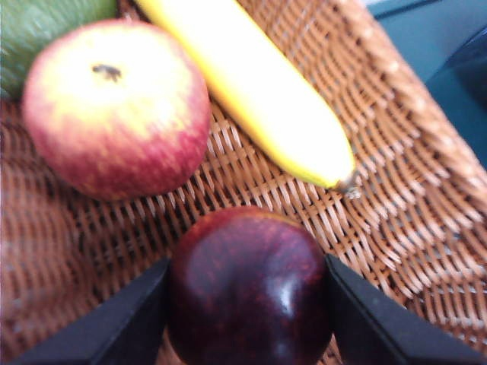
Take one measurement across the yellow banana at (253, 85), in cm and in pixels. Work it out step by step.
Physical size ≈ 3.9 cm
Endpoints: (226, 110), (286, 57)
Apparent size = √((286 - 226)² + (110 - 57)²) = 80 px
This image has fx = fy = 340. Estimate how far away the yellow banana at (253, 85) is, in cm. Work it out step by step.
Depth = focal length × physical size / apparent size = 340 × 3.9 / 80 = 16.6 cm
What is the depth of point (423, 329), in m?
0.076
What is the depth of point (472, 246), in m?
0.140
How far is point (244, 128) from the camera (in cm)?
17.3
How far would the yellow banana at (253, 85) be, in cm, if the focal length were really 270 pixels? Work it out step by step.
Depth = focal length × physical size / apparent size = 270 × 3.9 / 80 = 13.2 cm
